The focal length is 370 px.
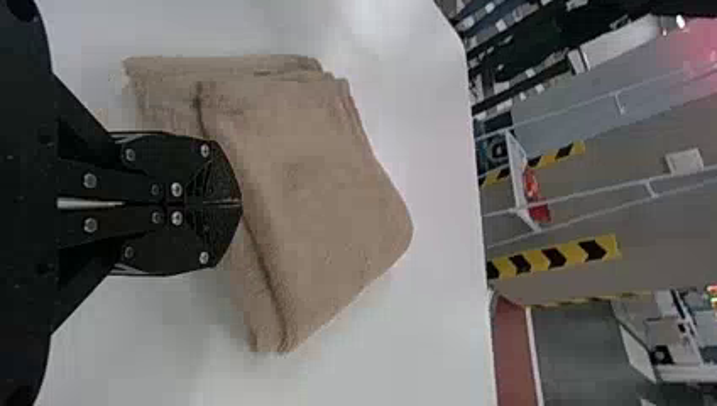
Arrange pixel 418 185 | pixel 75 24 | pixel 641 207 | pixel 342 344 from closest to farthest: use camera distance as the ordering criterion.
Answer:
pixel 75 24 < pixel 342 344 < pixel 418 185 < pixel 641 207

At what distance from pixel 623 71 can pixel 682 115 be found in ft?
1.624

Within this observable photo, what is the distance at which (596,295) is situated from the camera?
234.9 cm

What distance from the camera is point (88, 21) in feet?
0.731

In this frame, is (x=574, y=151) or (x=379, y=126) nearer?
(x=379, y=126)

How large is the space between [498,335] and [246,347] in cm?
250.6

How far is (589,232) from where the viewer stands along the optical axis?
1.909 metres

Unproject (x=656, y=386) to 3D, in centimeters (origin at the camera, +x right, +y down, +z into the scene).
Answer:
(498.6, 315.1, 620.1)

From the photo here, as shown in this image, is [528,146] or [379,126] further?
[528,146]

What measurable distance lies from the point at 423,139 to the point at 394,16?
0.217 m

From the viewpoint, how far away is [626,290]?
2228mm

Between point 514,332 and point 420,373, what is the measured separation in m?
2.573

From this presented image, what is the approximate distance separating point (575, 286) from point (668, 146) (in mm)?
932

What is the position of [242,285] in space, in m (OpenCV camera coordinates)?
(-0.078, 0.054, 0.237)

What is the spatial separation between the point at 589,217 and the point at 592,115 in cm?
72.2

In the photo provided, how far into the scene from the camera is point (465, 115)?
0.678 metres

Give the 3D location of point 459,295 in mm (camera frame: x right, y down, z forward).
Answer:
(119, 117, 458)

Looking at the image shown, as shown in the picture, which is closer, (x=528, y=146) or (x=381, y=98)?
(x=381, y=98)

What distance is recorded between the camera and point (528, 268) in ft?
6.875

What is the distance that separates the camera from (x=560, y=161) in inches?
86.68

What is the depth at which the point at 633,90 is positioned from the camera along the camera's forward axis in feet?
6.629

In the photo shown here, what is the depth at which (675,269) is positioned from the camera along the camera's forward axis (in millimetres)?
1936

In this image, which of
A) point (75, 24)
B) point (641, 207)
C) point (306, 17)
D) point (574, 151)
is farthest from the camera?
point (574, 151)
